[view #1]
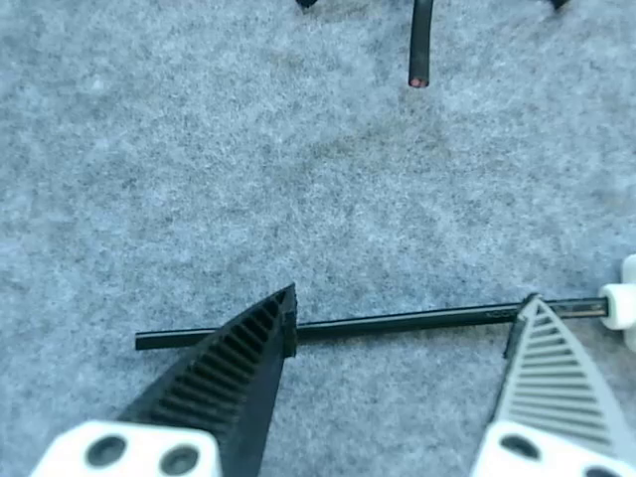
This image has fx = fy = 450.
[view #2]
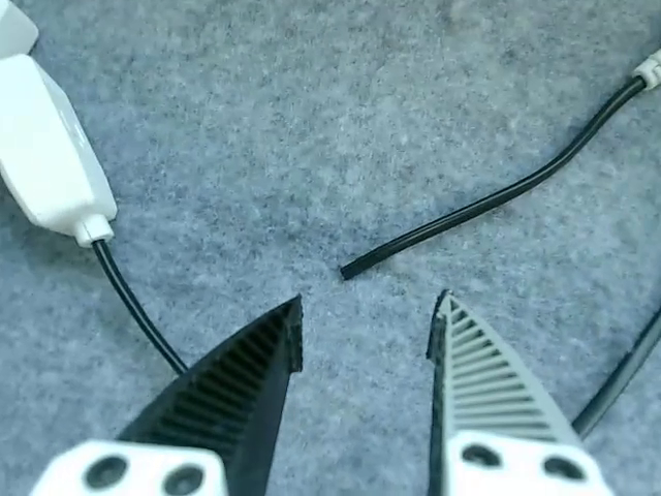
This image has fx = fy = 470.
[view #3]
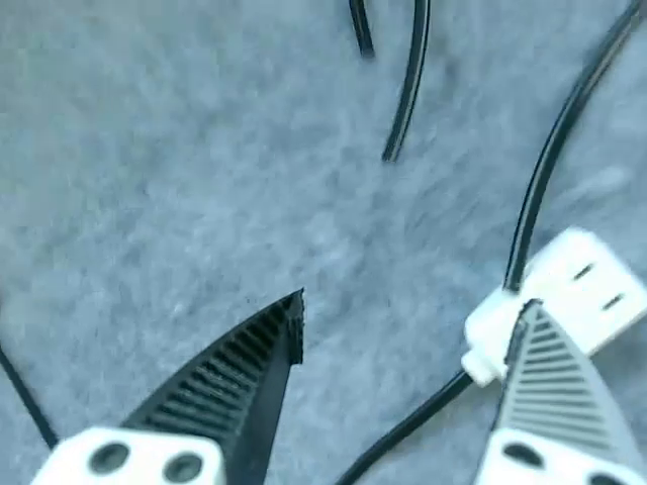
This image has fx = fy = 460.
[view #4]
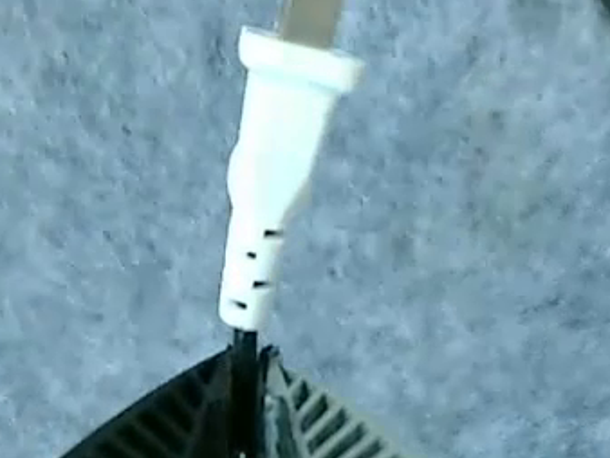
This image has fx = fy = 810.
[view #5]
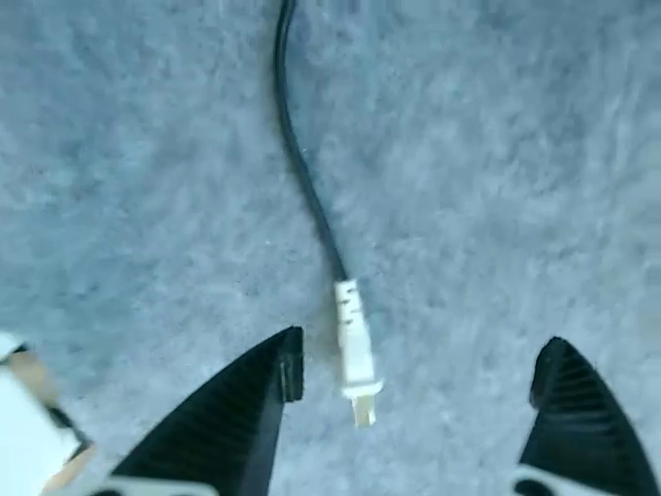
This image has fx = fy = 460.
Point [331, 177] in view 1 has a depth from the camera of 13.3cm.
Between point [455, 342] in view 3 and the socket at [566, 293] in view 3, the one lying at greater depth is point [455, 342] in view 3.
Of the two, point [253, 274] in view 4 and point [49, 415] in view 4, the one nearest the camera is point [253, 274] in view 4.
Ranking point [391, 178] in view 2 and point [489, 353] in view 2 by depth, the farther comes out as point [391, 178] in view 2.
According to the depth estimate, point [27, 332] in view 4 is 17.4cm from the camera.
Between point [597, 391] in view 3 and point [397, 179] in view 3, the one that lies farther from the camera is point [397, 179] in view 3.
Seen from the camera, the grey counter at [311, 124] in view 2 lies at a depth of 16.2cm.
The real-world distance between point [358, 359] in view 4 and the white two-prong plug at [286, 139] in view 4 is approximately 7.7cm.
